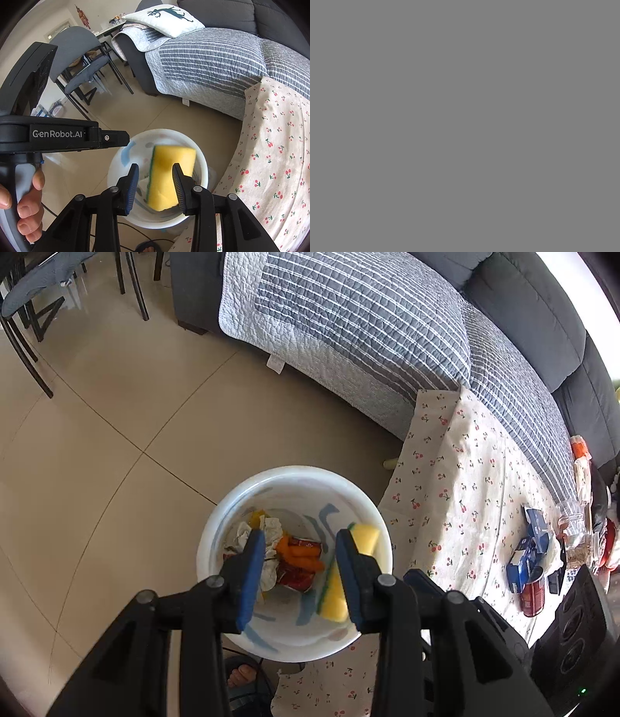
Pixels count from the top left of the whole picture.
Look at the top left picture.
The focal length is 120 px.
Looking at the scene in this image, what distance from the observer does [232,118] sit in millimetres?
514

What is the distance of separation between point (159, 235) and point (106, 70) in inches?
103.46

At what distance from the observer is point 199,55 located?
13.34 inches

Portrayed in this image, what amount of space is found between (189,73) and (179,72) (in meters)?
0.05

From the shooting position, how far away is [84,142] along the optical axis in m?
0.06

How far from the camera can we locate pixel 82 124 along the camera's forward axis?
0.06 m

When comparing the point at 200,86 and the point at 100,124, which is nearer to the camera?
the point at 200,86

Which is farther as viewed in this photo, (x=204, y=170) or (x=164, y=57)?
(x=164, y=57)

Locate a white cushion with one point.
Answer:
[164, 18]

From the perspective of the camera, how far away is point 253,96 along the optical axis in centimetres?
24.1

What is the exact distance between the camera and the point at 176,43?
0.38 meters

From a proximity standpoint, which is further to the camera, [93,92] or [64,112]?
[64,112]

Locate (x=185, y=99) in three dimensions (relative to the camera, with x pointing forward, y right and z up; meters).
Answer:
(0.597, 0.156, 0.196)

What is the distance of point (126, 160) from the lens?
0.26 metres

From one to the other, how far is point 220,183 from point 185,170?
0.18 meters

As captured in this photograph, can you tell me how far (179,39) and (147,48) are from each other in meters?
0.17

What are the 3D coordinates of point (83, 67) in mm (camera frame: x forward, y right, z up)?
(1594, -1298, 1245)

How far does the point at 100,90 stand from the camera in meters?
1.42
